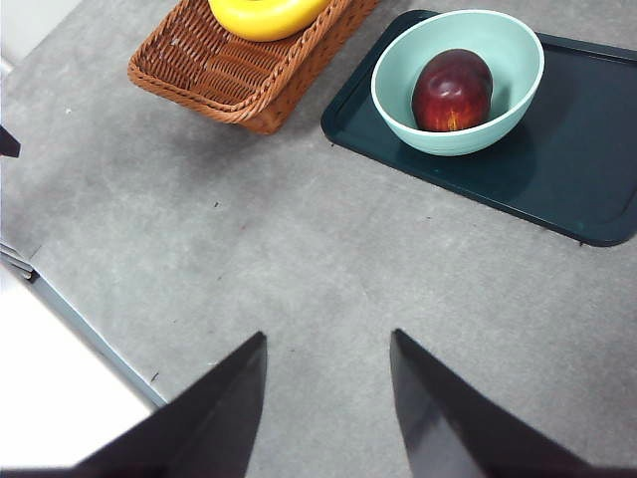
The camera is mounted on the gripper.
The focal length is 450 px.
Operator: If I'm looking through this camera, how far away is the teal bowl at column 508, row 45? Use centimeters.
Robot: about 34.1 cm
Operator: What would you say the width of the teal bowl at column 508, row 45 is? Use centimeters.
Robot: about 12.1 cm
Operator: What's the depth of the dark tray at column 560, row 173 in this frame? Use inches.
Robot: about 12.8 in
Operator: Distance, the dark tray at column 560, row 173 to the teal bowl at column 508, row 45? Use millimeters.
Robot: about 105 mm
